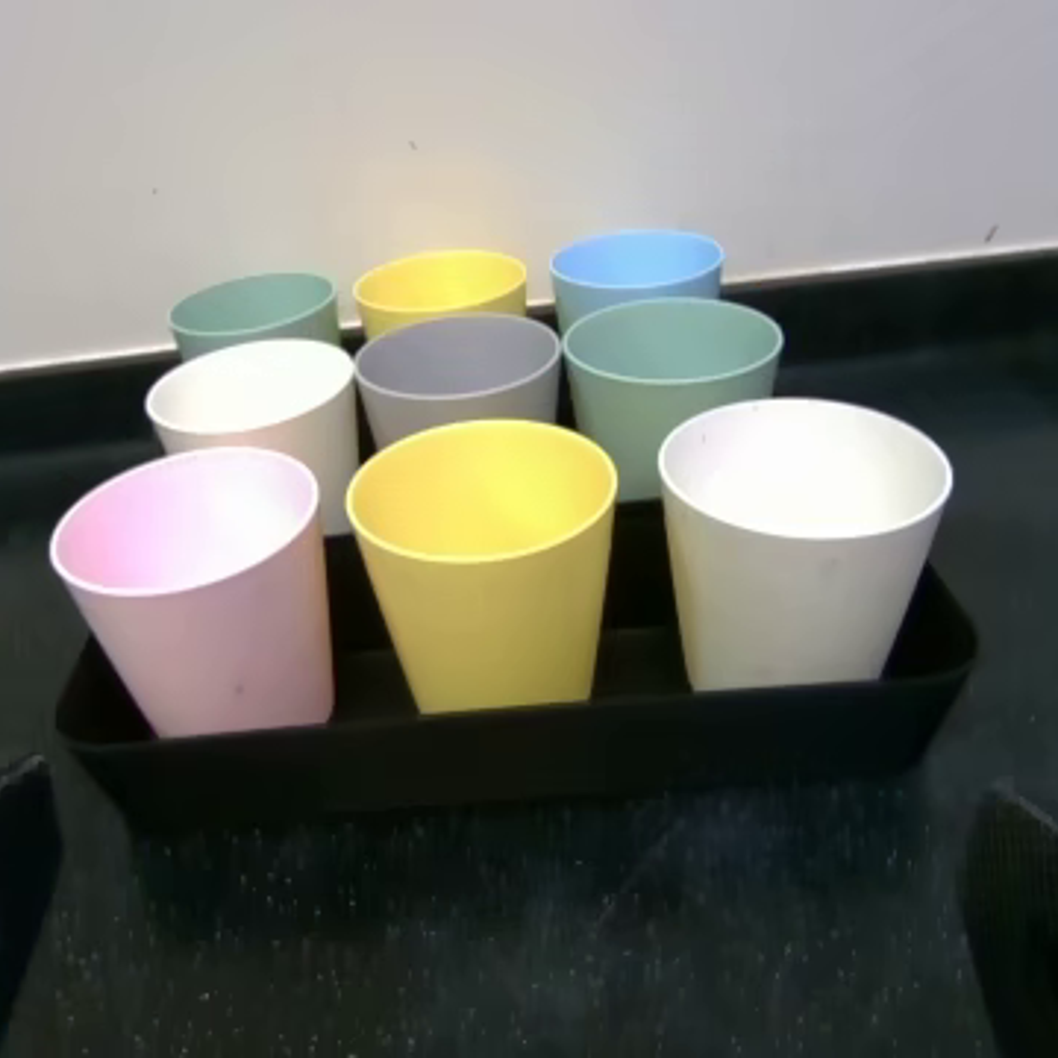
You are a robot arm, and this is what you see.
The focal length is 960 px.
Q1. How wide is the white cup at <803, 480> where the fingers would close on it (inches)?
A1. Close to 2.6 inches.

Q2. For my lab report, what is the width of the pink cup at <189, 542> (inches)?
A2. Best guess: 2.6 inches.

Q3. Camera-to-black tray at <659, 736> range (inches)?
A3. Maybe 10.6 inches.

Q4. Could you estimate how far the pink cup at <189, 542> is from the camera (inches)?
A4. I'd estimate 11.7 inches.

